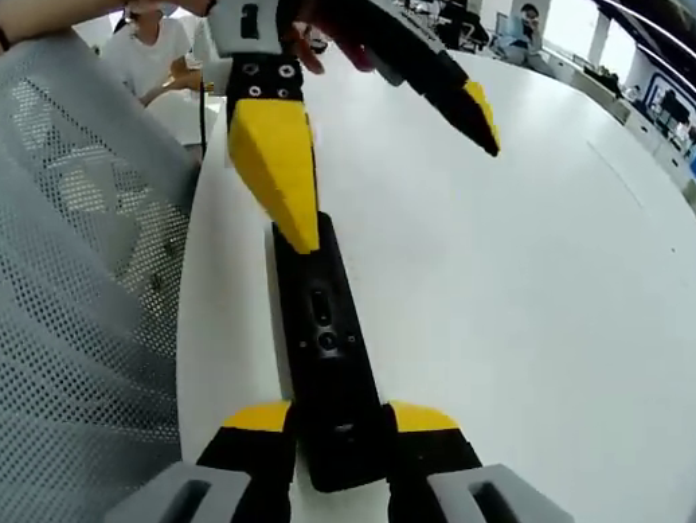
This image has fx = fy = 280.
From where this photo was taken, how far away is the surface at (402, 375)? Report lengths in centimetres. approx. 12.9cm
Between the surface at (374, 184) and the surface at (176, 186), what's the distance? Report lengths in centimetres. approx. 15.9cm
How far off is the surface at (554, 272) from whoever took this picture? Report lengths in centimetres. approx. 16.6cm
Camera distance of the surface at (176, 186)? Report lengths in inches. approx. 7.7in
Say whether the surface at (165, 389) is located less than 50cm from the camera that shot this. yes
